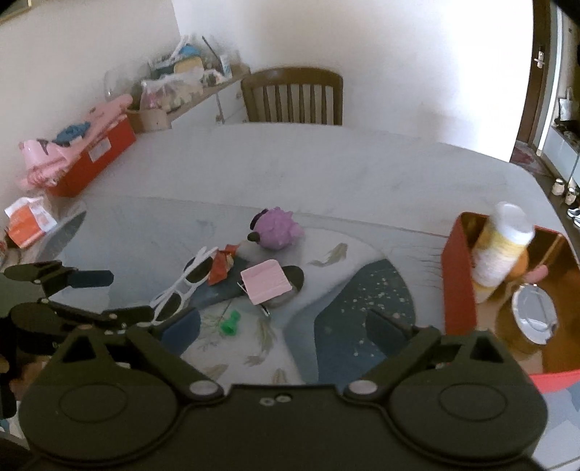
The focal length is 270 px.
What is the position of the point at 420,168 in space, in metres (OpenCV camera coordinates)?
(0.234, -0.137, 0.411)

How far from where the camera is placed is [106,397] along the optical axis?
0.04 meters

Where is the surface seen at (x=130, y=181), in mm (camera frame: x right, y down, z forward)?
(-339, -147, 514)

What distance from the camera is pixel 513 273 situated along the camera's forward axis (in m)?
0.21

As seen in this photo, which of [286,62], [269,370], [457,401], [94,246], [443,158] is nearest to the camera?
[457,401]

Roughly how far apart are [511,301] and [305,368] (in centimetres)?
22.9

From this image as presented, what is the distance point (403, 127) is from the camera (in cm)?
104.1

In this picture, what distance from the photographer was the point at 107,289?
1.036 feet

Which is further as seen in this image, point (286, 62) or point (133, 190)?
point (286, 62)

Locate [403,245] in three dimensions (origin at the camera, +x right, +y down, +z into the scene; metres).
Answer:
(0.145, -0.003, 0.308)

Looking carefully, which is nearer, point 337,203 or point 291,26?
point 337,203

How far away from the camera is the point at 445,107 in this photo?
0.89 meters

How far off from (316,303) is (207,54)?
3.977ft

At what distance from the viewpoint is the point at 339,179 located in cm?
41.0

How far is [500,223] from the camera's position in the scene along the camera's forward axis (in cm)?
16.7

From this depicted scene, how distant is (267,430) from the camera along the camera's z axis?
42mm

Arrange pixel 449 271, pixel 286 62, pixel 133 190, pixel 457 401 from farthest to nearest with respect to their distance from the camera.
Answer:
pixel 286 62 → pixel 133 190 → pixel 449 271 → pixel 457 401

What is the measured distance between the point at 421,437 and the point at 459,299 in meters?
0.22

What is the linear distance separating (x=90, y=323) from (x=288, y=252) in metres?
0.23

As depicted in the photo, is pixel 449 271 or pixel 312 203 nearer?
pixel 449 271

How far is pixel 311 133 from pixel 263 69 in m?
0.78

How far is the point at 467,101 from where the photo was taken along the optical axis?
82.7 cm

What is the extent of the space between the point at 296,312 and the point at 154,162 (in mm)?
504
